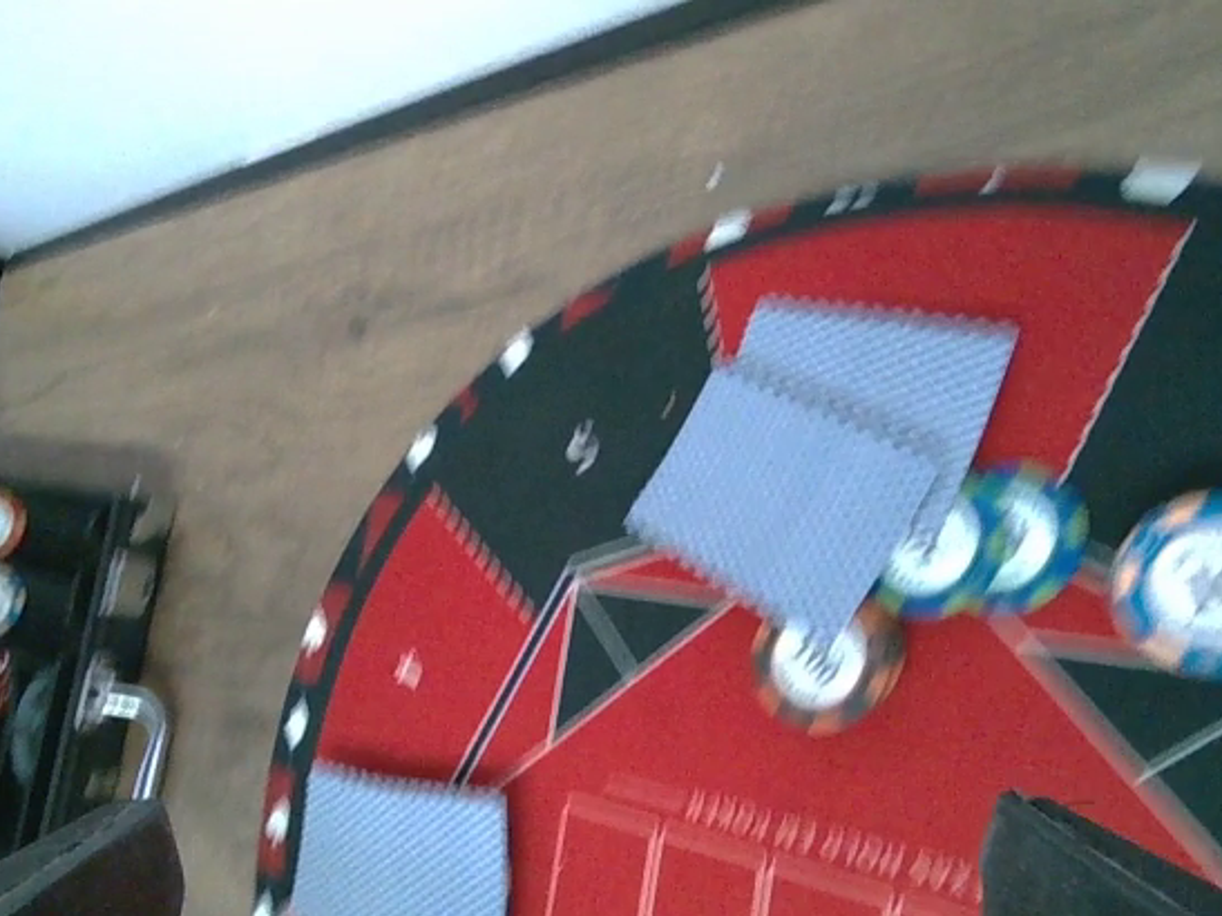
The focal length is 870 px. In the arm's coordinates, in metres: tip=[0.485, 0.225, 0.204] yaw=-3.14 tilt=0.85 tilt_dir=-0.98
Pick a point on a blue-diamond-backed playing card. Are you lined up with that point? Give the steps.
Blue-diamond-backed playing card: at (401, 876)
Spot straight below the gripper: (917, 789)
Offset right in the picture ≈ -0.182 m
Offset up in the picture ≈ -0.037 m
Picture right, in the arm's axes = (cos(yaw), sin(yaw)) = (cos(-3.14), sin(-3.14)) = (-1.000, -0.002)
Picture up, in the arm's axes = (-sin(yaw), cos(yaw)) = (0.002, -1.000)
Move = offset right · picture right + offset up · picture up = -0.182 · (-1.000, -0.002) + (-0.037) · (0.002, -1.000) = (0.182, 0.037) m
New position = tip + move = (0.485, 0.225) + (0.182, 0.037) = (0.667, 0.262) m
Distance to move = √(0.182² + 0.037²) = 0.186 m
Lined up (within 0.02 m)? 0.186 ≥ 0.02, so no
